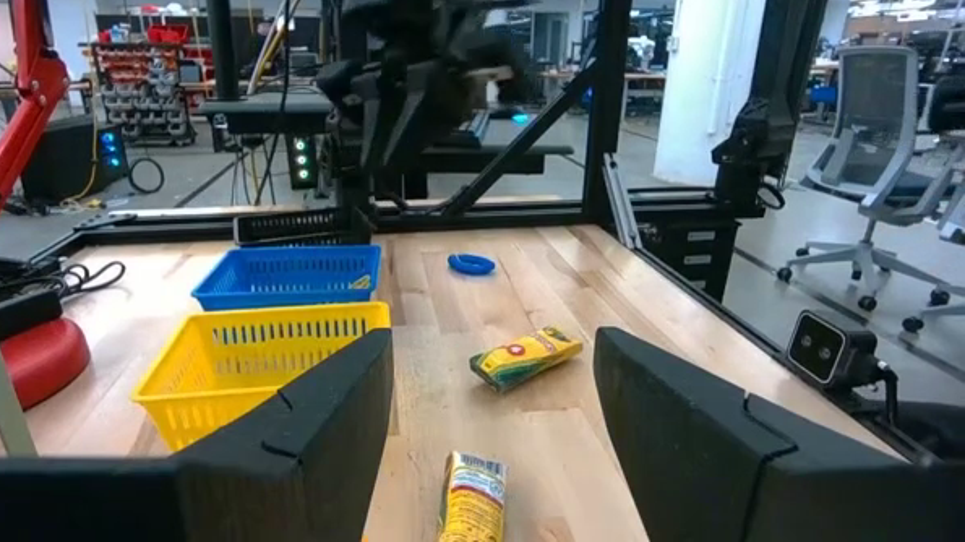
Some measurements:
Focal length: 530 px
Input: Report the distance the packet near (474, 502) lies ahead of the fingertips along the gripper's heading.
A. 9.4 inches
B. 4.4 inches
C. 42.3 inches
D. 19.9 inches
Output: B. 4.4 inches
Input: In the wrist image, what vertical offset does the packet near (474, 502) have from the end effector's pointing axis?
A. down by 6.1 inches
B. up by 6.1 inches
Output: A. down by 6.1 inches
